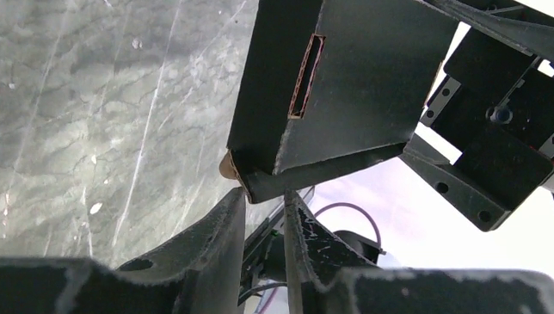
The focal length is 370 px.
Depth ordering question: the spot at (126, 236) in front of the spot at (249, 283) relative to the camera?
Yes
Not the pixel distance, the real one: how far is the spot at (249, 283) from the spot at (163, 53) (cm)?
32.3
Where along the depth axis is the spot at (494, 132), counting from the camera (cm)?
25.2
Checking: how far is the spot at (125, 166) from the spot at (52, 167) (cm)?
5.1
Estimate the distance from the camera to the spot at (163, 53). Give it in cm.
23.4
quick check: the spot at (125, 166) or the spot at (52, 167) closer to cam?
spot at (52, 167)
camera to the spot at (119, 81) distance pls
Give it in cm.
20.4
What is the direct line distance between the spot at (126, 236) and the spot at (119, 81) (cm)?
9.9
